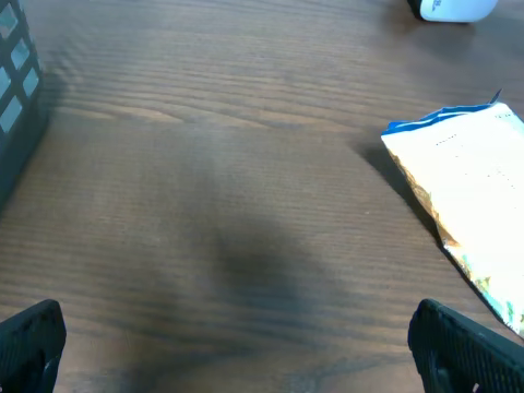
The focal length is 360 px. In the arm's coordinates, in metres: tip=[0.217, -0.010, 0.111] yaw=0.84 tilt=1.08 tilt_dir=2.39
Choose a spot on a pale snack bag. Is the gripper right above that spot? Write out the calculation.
Pale snack bag: pixel (495, 185)
Going straight down, the gripper lands at: (218, 386)
Gap right in the image ~ 0.194 m
Gap up in the image ~ 0.128 m
Image right, in the arm's axes = (cos(yaw), sin(yaw)) = (cos(0.84), sin(0.84)) = (0.667, 0.745)
Image up, in the arm's axes = (-sin(yaw), cos(yaw)) = (-0.745, 0.667)
Move = gap right * image right + gap up * image up = 0.194 * (0.667, 0.745) + 0.128 * (-0.745, 0.667) = (0.034, 0.230) m
Goal = tip + move = (0.217, -0.010) + (0.034, 0.230) = (0.251, 0.220) m
Length of the move = sqrt(0.034**2 + 0.230**2) = 0.232 m
Lined up (within 0.02 m)? 0.232 >= 0.02, so no
